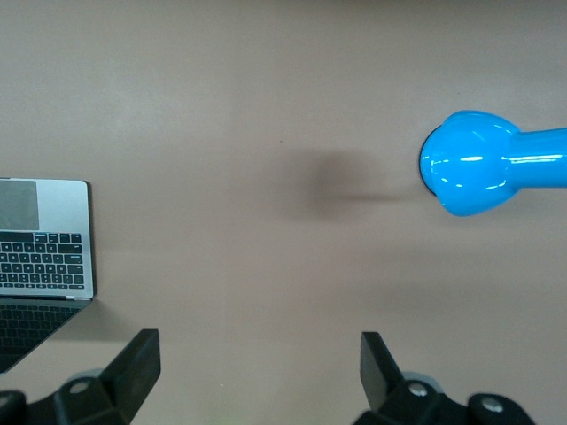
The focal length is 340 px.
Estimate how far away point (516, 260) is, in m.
0.620
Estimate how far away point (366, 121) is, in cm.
57.6
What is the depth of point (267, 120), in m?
0.572
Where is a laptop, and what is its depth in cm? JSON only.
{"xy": [46, 234], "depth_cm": 58.3}
